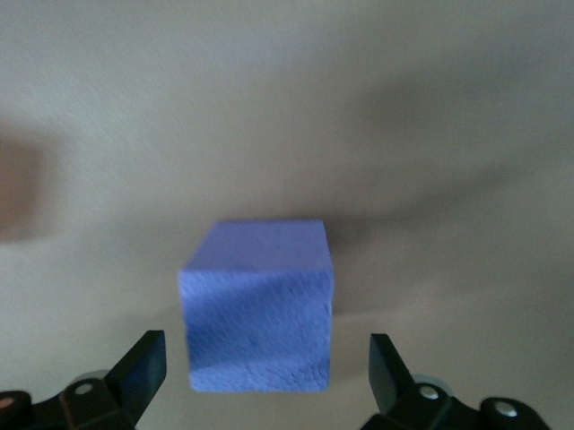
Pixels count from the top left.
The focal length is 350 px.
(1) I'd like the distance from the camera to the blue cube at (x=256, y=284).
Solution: 12.7 cm
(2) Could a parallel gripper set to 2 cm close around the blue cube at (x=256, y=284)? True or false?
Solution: false
